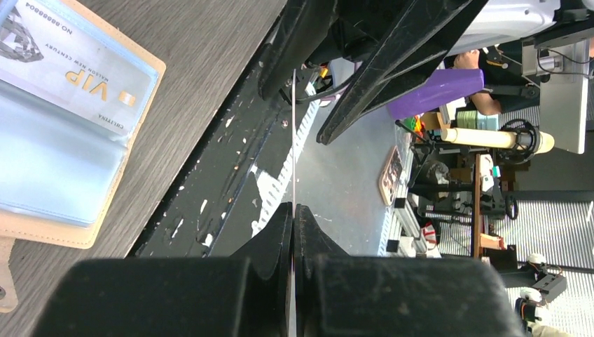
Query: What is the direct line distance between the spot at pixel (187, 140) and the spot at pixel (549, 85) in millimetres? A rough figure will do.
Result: Around 967 millimetres
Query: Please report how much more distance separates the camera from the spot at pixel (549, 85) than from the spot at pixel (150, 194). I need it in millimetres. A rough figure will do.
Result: Around 560 millimetres
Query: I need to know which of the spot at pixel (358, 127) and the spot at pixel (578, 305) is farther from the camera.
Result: The spot at pixel (578, 305)
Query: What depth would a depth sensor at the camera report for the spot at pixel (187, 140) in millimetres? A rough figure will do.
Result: Around 281 millimetres
